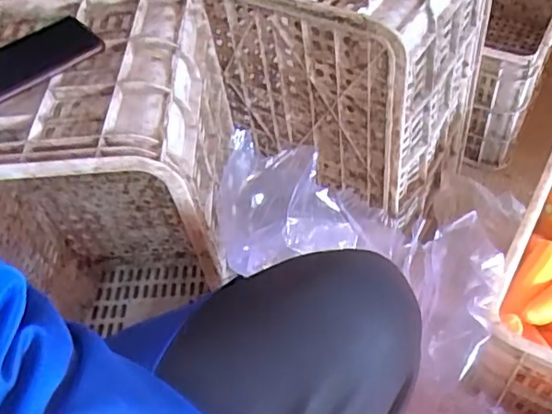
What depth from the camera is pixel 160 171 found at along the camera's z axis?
0.506 m

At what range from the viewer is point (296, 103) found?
736mm

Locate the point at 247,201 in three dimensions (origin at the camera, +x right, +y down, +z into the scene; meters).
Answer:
(-0.034, -0.006, 0.750)

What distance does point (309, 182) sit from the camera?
0.641 meters

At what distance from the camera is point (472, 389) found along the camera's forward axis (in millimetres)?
706

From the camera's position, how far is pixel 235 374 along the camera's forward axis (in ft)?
1.276

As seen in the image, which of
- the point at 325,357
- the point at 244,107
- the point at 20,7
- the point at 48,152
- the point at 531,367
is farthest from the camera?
the point at 244,107

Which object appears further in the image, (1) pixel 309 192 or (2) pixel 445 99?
(2) pixel 445 99

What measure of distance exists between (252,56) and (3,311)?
1.577ft

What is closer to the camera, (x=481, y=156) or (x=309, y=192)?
(x=309, y=192)

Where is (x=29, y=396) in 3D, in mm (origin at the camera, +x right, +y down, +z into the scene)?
(-129, 100, 315)

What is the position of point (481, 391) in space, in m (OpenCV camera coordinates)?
(0.258, 0.232, 0.702)

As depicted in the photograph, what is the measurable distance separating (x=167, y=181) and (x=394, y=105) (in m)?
0.270

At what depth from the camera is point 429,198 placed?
91.8 centimetres

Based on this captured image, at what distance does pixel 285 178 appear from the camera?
0.641 meters

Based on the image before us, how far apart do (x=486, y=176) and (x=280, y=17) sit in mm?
621

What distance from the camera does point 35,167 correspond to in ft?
1.661

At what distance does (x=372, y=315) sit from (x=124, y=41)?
15.80 inches

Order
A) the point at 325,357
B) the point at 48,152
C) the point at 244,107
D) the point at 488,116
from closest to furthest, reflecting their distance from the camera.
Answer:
the point at 325,357 < the point at 48,152 < the point at 244,107 < the point at 488,116

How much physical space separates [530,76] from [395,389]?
2.380 ft

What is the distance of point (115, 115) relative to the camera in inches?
21.97

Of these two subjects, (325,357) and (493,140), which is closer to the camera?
(325,357)

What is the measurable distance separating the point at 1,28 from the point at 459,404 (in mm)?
701
